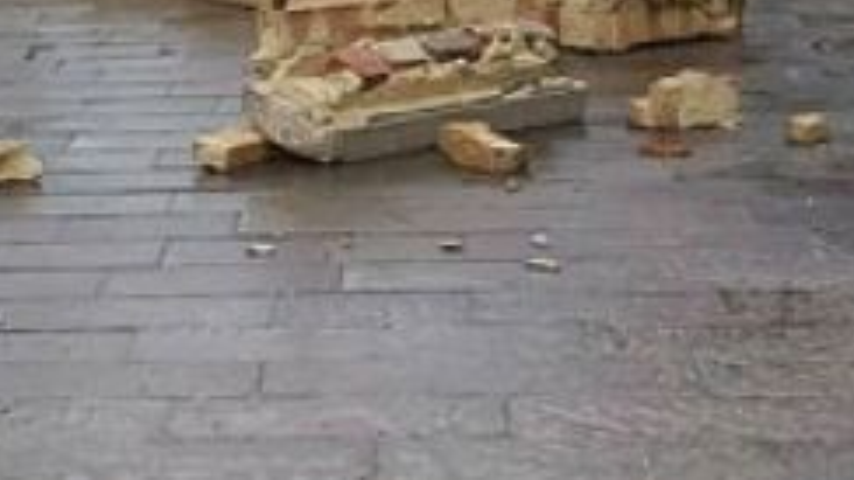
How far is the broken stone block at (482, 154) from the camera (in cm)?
859.4
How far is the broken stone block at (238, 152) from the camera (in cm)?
878.9
